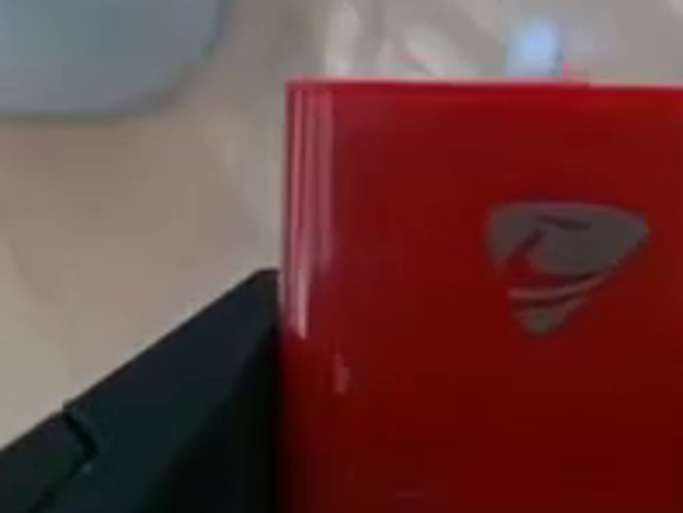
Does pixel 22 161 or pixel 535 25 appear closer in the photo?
pixel 535 25

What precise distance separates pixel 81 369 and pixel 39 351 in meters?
0.011

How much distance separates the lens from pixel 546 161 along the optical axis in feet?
0.269

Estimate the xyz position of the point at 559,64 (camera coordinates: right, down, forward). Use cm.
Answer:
(4.4, -3.9, 22.3)

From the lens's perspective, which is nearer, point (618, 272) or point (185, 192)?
point (618, 272)

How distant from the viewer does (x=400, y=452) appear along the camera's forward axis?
0.085 metres

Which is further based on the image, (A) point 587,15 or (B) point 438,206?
(A) point 587,15

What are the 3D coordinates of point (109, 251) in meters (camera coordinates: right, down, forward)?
(-0.048, -0.002, 0.245)

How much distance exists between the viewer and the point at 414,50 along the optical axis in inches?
9.30

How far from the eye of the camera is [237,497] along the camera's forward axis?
8.3cm

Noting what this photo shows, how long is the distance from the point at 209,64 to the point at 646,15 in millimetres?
97

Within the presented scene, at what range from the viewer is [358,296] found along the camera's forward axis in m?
0.085

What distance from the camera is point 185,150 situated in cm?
24.7

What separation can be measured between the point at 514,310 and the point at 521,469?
0.012 metres

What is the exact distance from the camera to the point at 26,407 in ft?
0.781

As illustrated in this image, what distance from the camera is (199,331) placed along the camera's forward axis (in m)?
0.092

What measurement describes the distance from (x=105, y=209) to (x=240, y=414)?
0.173 m

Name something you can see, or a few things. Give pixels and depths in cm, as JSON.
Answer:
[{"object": "red block", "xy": [563, 414], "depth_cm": 8.3}]
